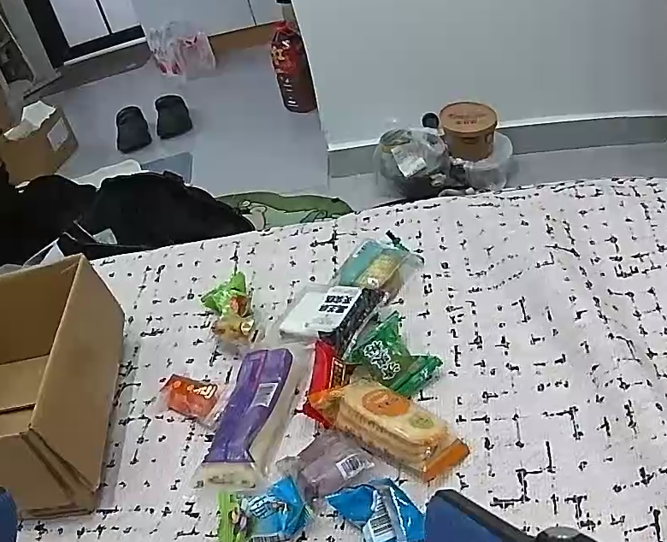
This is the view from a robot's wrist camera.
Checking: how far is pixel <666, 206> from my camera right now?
Looks like 0.53 m.
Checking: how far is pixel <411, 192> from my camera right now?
Looks like 1.48 m.
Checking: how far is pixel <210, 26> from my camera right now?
Looks like 2.58 m.
